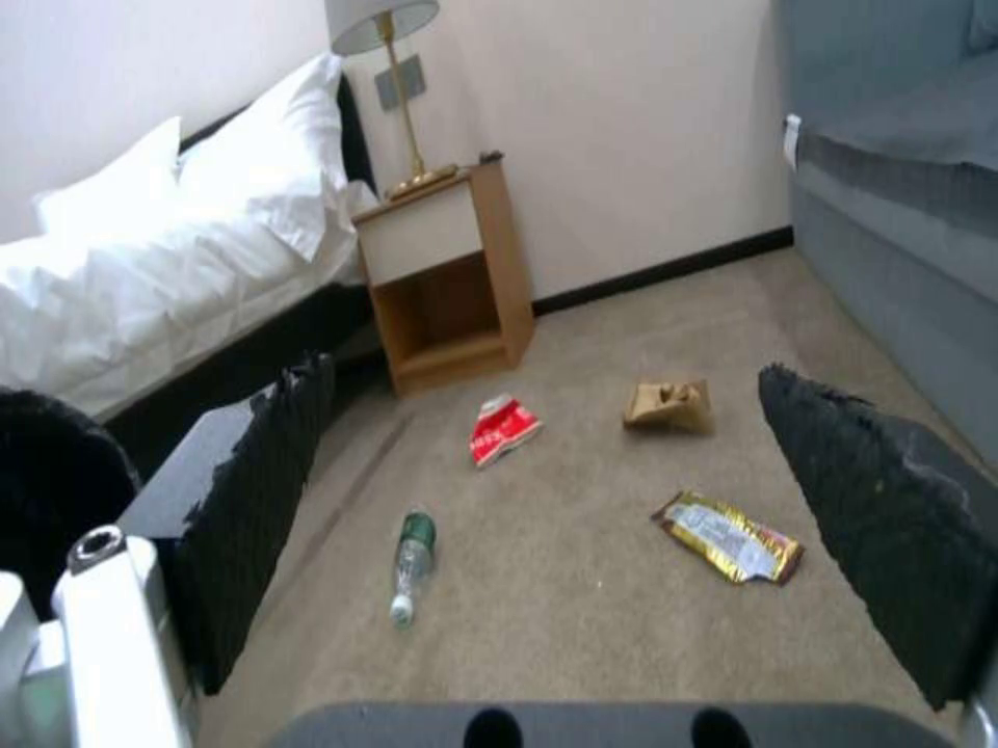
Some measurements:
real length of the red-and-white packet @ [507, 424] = 14.3 centimeters
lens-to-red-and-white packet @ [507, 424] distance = 111.8 centimeters
